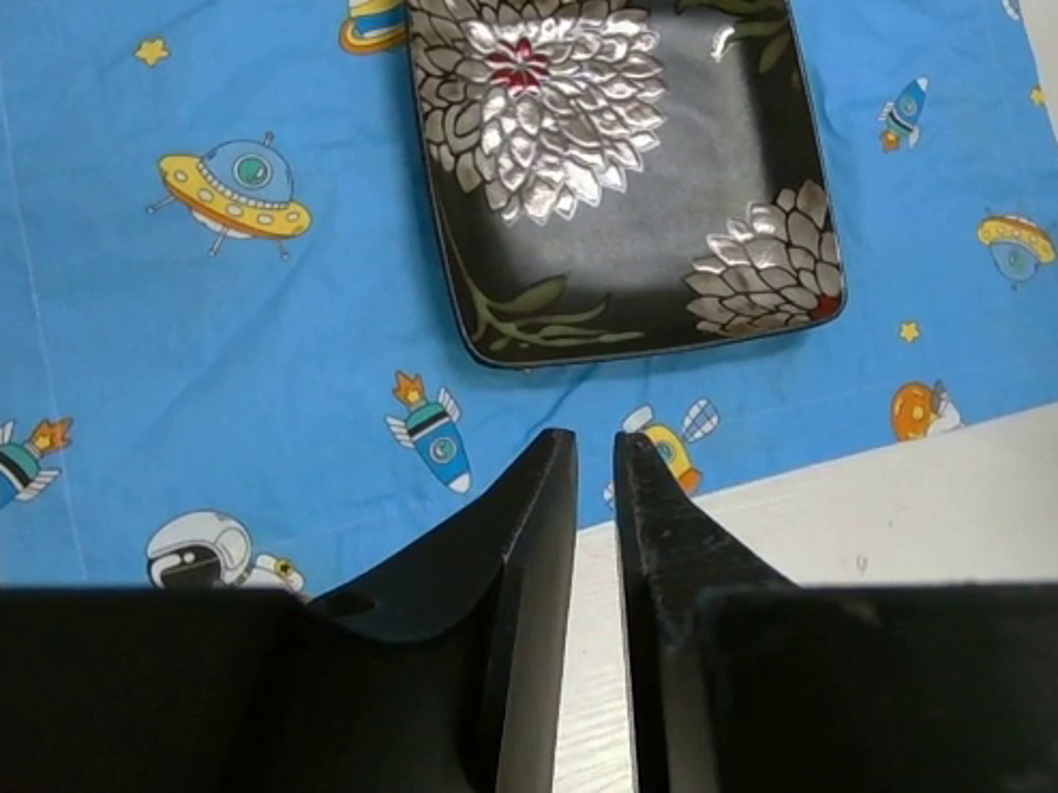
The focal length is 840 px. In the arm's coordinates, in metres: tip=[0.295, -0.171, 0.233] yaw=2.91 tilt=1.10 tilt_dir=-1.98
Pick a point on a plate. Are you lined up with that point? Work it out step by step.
Plate: pixel (628, 181)
Going straight down, the gripper lands at: (439, 484)
Offset right in the image ≈ 0.081 m
Offset up in the image ≈ 0.140 m
Image right, in the arm's axes = (cos(yaw), sin(yaw)) = (cos(2.91), sin(2.91)) = (-0.973, 0.230)
Image up, in the arm's axes = (-sin(yaw), cos(yaw)) = (-0.230, -0.973)
Move = offset right * image right + offset up * image up = 0.081 * (-0.973, 0.230) + 0.140 * (-0.230, -0.973) = (-0.111, -0.118) m
New position = tip + move = (0.295, -0.171) + (-0.111, -0.118) = (0.184, -0.289) m
Distance to move = sqrt((-0.111)^2 + (-0.118)^2) = 0.162 m
Lined up (within 0.02 m)? 0.162 >= 0.02, so no
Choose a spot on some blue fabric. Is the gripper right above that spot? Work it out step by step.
Blue fabric: pixel (223, 384)
Going straight down, the gripper lands at: (439, 484)
Offset right in the image ≈ -0.086 m
Offset up in the image ≈ 0.038 m
Image right, in the arm's axes = (cos(yaw), sin(yaw)) = (cos(2.91), sin(2.91)) = (-0.973, 0.230)
Image up, in the arm's axes = (-sin(yaw), cos(yaw)) = (-0.230, -0.973)
Move = offset right * image right + offset up * image up = -0.086 * (-0.973, 0.230) + 0.038 * (-0.230, -0.973) = (0.075, -0.057) m
New position = tip + move = (0.295, -0.171) + (0.075, -0.057) = (0.370, -0.228) m
Distance to move = sqrt(0.075^2 + (-0.057)^2) = 0.094 m
Lined up (within 0.02 m)? 0.094 >= 0.02, so no
